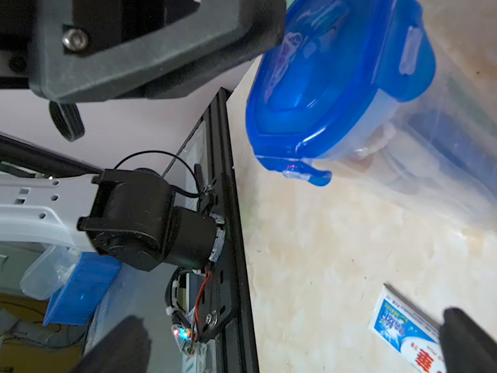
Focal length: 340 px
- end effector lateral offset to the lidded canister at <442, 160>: Right by 6.4 cm.
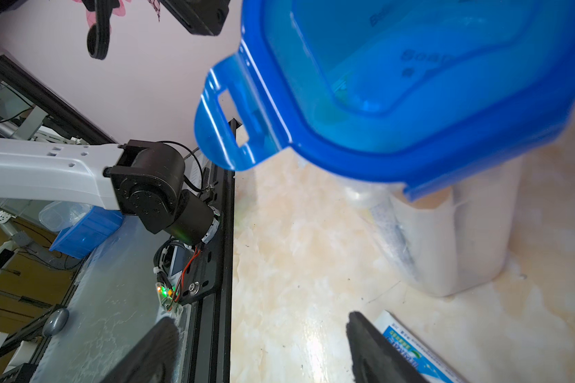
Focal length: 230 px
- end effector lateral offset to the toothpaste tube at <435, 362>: Right by 10.1 cm.
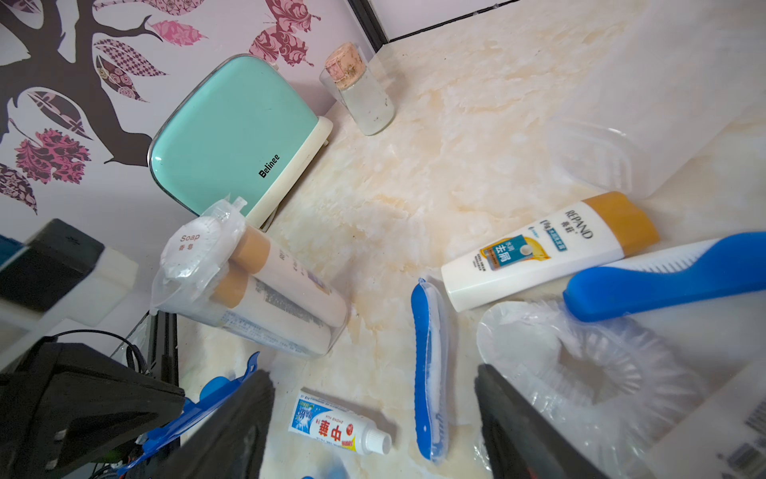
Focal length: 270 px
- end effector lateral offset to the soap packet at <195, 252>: Left by 11.4 cm.
